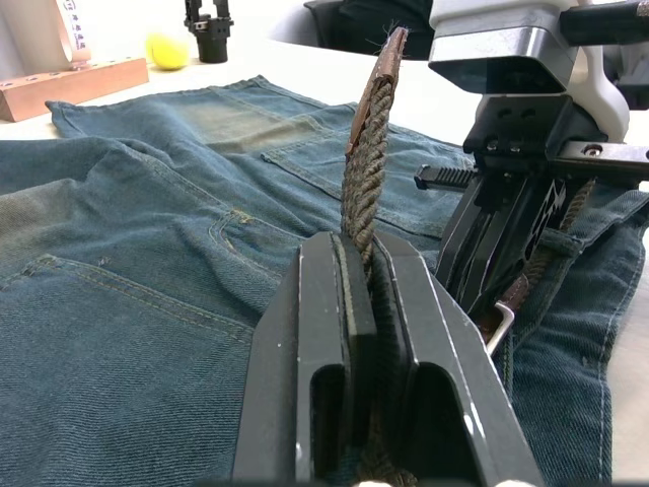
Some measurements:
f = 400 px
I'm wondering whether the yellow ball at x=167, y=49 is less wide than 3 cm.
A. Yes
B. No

B.

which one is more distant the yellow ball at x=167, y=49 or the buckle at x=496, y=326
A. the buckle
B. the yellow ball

B.

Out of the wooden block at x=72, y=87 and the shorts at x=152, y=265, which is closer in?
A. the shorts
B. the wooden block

A.

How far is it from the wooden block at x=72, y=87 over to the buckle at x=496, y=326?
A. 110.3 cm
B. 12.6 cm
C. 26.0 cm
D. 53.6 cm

D.

